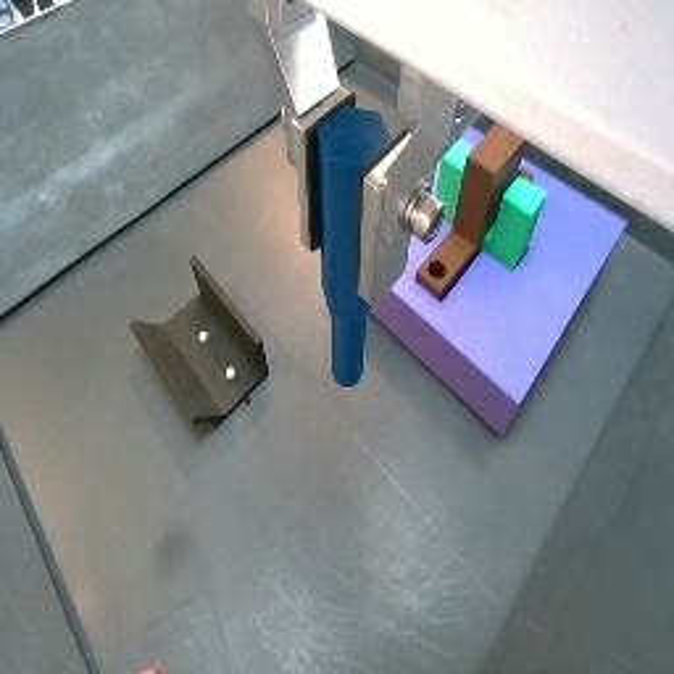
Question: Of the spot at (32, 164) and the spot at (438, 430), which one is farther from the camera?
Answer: The spot at (32, 164)

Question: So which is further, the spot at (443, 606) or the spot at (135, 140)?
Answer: The spot at (135, 140)

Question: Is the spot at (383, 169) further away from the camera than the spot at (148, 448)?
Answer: No

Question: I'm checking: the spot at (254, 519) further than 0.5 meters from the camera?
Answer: No

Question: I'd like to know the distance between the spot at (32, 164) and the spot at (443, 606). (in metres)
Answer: About 0.574 meters

